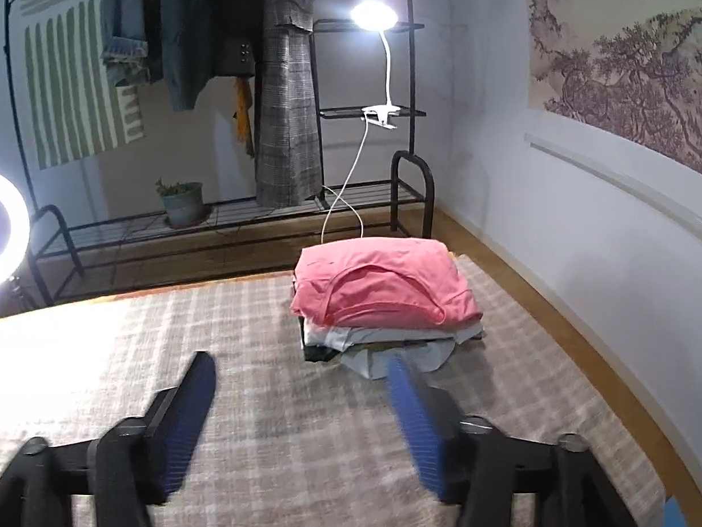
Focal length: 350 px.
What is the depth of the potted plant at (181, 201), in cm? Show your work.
Physical span ≈ 14.8 cm
Edge pixels: (178, 182), (185, 226)
Span in the image = √((185 - 178)² + (226 - 182)²) = 45 px
Depth = focal length × physical span / span in the image = 350 × 14.8 / 45 = 115.1 cm
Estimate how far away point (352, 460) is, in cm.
32.7
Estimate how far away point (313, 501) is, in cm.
28.7
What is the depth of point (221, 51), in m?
0.719
